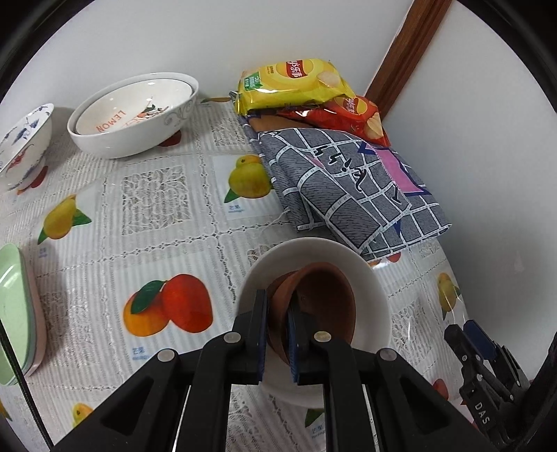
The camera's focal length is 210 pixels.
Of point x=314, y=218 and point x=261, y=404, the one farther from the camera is point x=314, y=218.
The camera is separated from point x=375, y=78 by 38.4 cm.
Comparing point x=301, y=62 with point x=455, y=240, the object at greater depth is point x=455, y=240.
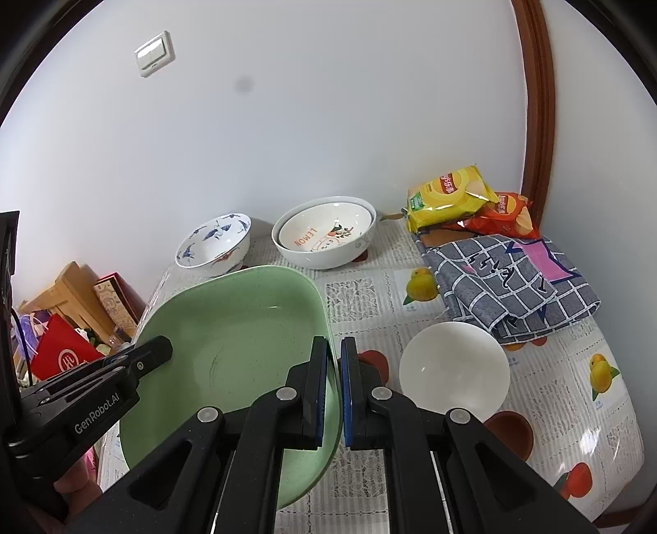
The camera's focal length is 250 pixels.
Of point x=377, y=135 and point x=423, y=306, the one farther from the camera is point x=377, y=135.
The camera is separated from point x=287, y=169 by 49.2 cm.
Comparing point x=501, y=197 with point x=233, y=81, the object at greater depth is point x=501, y=197.
